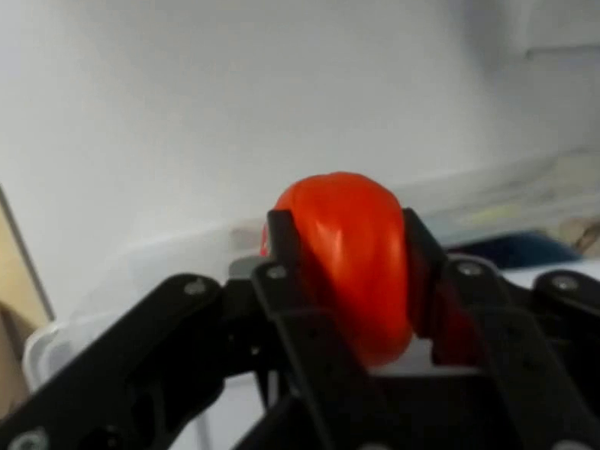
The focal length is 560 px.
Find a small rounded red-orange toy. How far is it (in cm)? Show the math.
Pixel: (355, 259)
Edges: (323, 175), (401, 354)
Apparent span = √((401 - 323)² + (354 - 175)²) = 195 px
Physical span ≈ 5.3 cm
Depth = focal length × physical span / apparent span = 560 × 5.3 / 195 = 15.2 cm
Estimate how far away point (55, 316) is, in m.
0.323
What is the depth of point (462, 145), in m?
0.320
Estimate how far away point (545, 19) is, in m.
0.302
